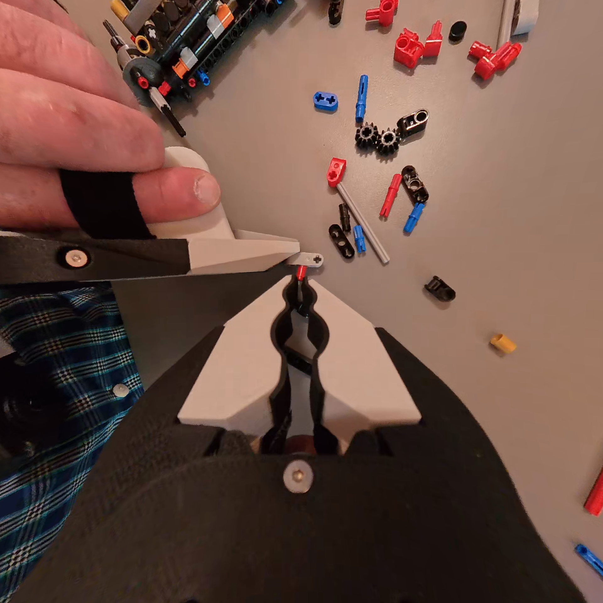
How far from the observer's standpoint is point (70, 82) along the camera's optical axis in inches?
3.15

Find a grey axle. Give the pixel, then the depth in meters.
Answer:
(363, 222), 0.148 meters

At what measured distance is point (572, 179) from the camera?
4.98 inches

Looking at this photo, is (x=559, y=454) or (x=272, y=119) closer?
(x=559, y=454)

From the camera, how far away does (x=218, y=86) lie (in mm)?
175

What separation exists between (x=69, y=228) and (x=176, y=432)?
90mm

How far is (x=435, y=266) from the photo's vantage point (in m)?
0.144

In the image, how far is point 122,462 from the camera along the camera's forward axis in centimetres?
5.5

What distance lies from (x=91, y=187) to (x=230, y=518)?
11.0cm

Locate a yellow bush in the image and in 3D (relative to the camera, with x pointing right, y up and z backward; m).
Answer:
[502, 343], at (0.103, -0.021, -0.130)

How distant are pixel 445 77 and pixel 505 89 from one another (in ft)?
0.102

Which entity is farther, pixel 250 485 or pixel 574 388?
pixel 574 388

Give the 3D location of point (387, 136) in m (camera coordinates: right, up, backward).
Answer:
(0.049, 0.093, -0.143)

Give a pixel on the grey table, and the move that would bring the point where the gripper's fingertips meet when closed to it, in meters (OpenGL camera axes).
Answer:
[489,261], offset (0.101, 0.007, 0.016)

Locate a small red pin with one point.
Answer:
(301, 272)

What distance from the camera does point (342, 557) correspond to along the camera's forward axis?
4.0cm

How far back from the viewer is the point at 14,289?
9.0 centimetres

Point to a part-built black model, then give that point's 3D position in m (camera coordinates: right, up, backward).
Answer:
(182, 42), at (-0.072, 0.157, -0.153)

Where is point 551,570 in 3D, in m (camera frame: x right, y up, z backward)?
(0.041, -0.044, -0.042)

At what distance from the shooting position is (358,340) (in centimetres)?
8.8

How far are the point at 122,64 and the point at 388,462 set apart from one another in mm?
255

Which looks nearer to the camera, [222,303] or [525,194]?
[525,194]
